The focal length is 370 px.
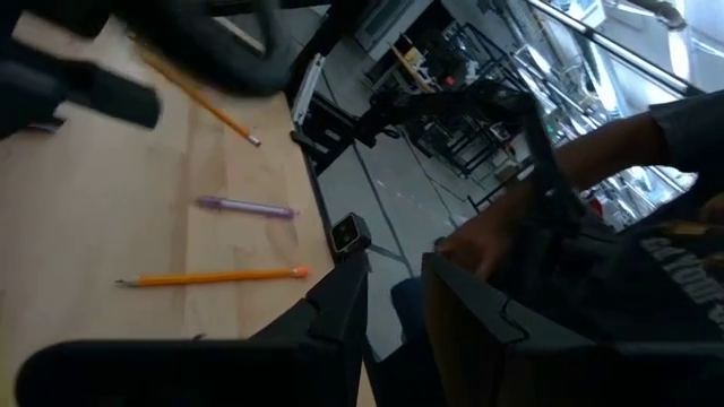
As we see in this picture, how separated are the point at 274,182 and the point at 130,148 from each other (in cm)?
19.1

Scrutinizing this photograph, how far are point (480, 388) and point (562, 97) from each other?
18.573 feet

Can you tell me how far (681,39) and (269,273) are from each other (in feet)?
14.634

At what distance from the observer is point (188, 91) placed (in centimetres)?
51.5

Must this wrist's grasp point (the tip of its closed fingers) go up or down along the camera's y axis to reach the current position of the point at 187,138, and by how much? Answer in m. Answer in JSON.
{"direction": "up", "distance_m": 0.103}

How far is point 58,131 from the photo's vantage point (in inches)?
12.59

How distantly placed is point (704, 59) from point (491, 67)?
222.9cm

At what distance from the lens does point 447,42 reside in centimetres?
501.8

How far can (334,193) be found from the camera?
2634 millimetres

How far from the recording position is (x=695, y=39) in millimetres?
3280

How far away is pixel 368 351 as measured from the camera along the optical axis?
0.426 metres

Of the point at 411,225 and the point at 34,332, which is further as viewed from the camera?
the point at 411,225

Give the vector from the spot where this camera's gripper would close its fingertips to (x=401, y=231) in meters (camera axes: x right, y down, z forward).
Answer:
(0.297, 0.179, 2.966)

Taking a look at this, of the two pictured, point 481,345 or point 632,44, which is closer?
point 481,345

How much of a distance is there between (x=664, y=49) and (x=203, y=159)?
15.488ft

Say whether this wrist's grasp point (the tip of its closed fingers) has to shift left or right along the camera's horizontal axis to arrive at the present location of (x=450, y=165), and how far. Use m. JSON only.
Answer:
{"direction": "right", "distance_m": 1.233}

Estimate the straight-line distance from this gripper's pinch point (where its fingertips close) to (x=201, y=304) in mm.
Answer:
258

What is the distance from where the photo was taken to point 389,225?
117.78 inches

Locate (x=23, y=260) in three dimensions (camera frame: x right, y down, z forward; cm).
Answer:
(-22.5, 3.5, 23.9)

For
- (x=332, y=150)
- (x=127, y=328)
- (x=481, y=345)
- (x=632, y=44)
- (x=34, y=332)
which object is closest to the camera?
(x=481, y=345)

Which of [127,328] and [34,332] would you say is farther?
[127,328]

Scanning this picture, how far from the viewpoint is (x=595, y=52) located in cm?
432.4

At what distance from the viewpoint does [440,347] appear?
0.086m

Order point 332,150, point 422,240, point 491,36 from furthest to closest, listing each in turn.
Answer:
1. point 491,36
2. point 422,240
3. point 332,150

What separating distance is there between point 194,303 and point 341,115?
68.6 cm

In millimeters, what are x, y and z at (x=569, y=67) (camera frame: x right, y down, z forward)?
(2698, -1846, 4772)

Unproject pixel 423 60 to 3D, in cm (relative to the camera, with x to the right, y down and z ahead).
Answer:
(81.4, -202.0, 501.2)
